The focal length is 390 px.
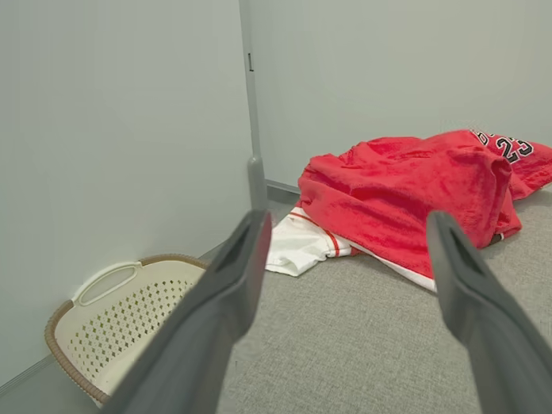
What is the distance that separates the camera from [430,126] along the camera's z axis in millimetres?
808

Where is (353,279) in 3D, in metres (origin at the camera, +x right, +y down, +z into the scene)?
(0.066, 0.062, 0.324)

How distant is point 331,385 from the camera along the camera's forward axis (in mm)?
249

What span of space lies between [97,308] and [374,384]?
54.1cm

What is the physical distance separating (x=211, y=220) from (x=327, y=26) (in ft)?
1.628

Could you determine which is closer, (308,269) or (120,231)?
(308,269)

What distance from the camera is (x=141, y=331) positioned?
2.394 feet

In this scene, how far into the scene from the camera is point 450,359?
0.809 feet

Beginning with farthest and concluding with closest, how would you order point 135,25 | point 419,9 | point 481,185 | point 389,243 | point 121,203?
1. point 419,9
2. point 121,203
3. point 135,25
4. point 389,243
5. point 481,185

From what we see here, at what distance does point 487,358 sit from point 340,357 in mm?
214

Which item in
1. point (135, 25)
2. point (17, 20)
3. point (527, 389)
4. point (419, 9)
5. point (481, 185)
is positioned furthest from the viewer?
point (419, 9)

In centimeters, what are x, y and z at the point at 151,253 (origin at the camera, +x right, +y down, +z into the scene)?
(-21.6, 8.2, 72.6)

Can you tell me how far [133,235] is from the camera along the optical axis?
0.688 meters

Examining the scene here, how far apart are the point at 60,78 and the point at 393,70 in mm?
608

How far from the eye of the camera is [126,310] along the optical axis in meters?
0.701

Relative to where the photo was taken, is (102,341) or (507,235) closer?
(507,235)

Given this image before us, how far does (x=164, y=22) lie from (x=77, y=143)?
0.227m

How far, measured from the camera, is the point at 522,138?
708mm

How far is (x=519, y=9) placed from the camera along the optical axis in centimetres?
62.8

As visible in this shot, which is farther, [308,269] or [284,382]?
[308,269]

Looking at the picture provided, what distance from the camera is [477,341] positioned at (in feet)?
0.227

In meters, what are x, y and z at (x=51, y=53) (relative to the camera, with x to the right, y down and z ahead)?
(-0.279, -0.193, 0.520)

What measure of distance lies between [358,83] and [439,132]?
0.216 meters
